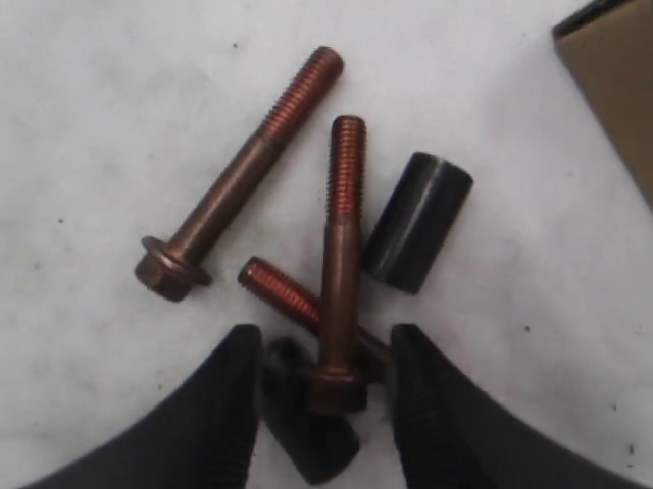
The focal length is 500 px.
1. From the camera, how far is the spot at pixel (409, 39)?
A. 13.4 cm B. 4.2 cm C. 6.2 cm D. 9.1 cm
A
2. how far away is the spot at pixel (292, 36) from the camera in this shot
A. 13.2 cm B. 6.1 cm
A
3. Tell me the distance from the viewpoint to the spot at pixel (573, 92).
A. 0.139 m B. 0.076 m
A
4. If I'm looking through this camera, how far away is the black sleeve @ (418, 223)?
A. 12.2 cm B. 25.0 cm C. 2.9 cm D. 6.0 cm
A
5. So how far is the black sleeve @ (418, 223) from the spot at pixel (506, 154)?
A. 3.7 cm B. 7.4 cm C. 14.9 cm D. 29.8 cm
A
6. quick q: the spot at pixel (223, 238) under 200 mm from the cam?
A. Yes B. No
A
